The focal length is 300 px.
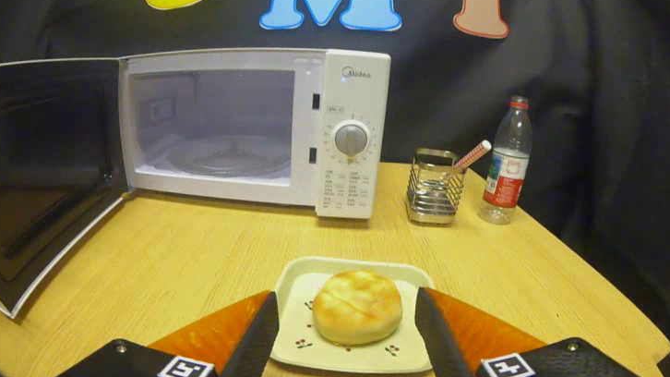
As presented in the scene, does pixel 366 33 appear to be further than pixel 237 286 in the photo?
Yes

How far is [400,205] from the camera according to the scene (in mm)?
473

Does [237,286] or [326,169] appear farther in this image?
[326,169]

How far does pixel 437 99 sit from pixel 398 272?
50.7 cm

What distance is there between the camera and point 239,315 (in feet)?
0.384

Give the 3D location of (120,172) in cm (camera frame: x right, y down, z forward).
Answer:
(-34.6, -2.5, 39.7)

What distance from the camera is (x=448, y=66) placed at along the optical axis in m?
0.604

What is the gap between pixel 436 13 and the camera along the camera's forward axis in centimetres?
55.7

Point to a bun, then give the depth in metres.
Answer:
(357,306), 0.213 metres

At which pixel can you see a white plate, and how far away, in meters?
[340, 356], 0.205 meters

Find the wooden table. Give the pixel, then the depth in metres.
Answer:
[165, 265], 0.288 metres

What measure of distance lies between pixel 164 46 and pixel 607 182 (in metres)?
1.147

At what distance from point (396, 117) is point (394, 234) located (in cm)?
38.2

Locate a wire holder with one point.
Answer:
(435, 191)

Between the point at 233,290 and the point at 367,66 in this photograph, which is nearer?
the point at 233,290

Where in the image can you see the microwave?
(253,128)

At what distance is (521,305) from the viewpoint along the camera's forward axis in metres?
0.251

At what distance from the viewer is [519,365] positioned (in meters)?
0.062

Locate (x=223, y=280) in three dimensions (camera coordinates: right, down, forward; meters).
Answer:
(-0.114, 0.108, 0.282)

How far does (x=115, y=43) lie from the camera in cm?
61.8

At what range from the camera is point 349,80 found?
1.076ft

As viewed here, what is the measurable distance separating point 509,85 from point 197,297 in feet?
2.470
